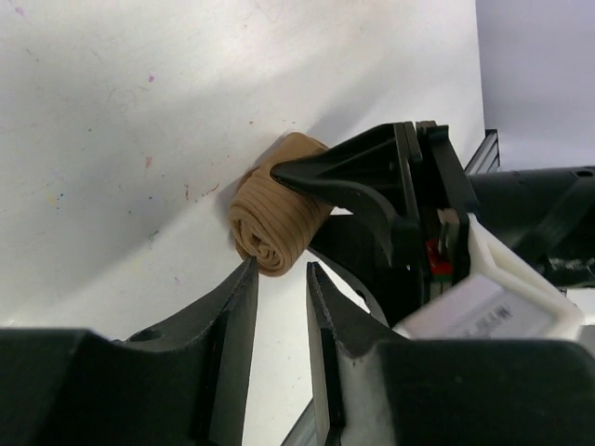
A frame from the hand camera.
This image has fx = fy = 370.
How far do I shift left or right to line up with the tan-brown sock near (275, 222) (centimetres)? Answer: It's 0.6 centimeters to the left.
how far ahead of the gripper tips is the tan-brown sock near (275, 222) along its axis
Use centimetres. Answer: About 4.4 centimeters along the axis.
